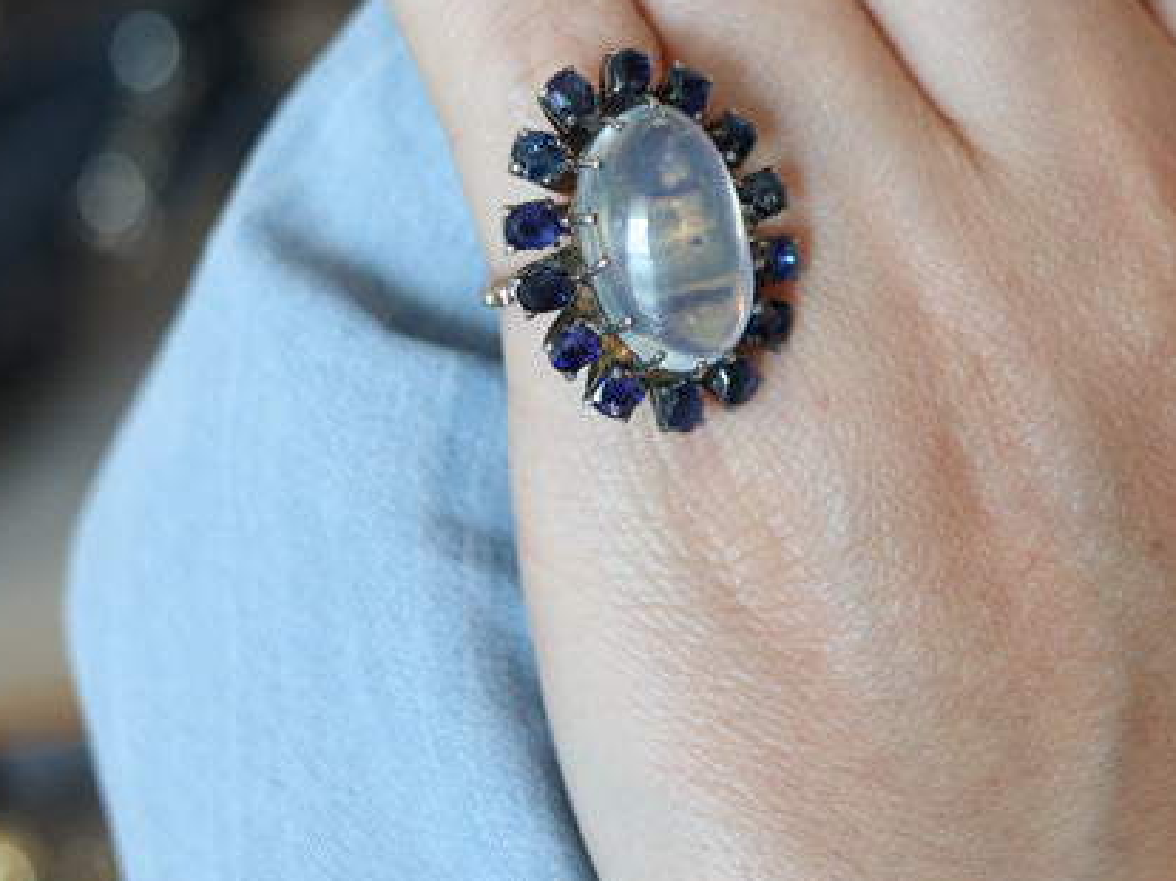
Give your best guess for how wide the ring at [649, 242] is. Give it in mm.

around 26 mm

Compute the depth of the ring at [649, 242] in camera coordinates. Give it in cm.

around 23.1 cm

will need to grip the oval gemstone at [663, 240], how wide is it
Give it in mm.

around 14 mm

